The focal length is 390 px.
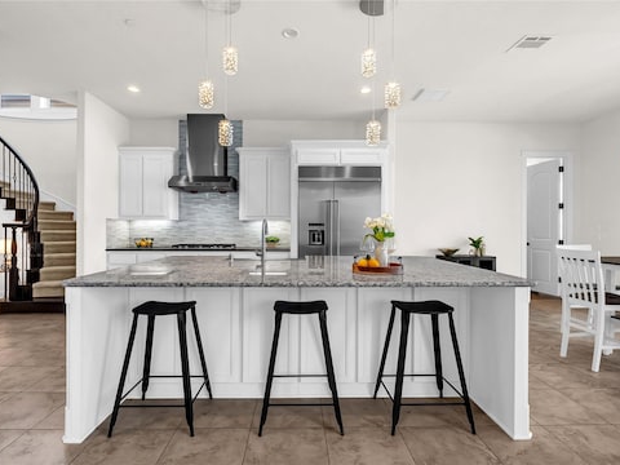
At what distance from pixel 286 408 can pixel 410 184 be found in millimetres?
4516

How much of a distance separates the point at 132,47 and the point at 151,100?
1543 mm

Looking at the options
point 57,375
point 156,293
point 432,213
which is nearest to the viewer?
point 156,293

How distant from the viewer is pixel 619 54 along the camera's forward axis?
153 inches

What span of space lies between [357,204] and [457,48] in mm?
2259

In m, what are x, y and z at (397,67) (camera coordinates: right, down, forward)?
(0.90, -1.71, 4.11)

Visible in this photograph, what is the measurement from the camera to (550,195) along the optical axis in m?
6.60

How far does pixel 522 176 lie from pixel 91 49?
6.09 meters

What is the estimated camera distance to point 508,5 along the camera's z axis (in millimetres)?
3004

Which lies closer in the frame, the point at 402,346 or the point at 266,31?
the point at 402,346

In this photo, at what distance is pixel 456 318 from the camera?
2.71 m

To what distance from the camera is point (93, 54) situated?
3.79 m

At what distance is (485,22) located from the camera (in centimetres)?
324

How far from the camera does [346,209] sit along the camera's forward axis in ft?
17.5

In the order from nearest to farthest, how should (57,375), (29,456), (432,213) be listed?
(29,456), (57,375), (432,213)

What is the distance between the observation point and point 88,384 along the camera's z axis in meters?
2.22

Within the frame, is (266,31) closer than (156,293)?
No

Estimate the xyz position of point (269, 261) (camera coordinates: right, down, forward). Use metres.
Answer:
(-0.32, 0.23, 3.12)

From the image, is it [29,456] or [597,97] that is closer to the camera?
[29,456]

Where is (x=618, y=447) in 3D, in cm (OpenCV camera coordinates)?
(166, 116, 216)

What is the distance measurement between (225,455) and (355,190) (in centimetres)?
391

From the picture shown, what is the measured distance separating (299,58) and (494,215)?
13.5 ft

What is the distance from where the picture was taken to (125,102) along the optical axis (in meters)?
5.23
